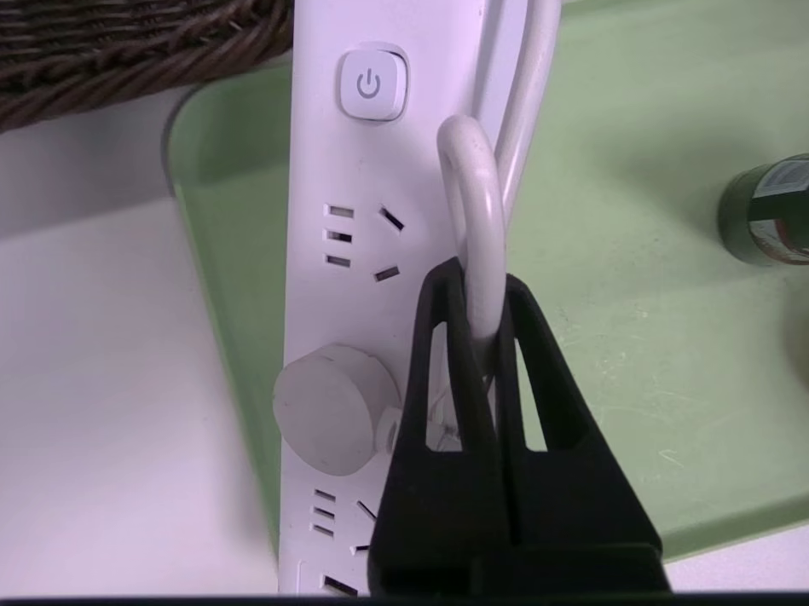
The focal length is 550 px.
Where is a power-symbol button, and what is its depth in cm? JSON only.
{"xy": [372, 84], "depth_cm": 15.5}
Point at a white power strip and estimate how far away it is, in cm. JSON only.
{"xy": [452, 59], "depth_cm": 15.0}
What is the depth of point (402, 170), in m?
0.16
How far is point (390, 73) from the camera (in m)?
0.15
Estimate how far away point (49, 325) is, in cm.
25.7
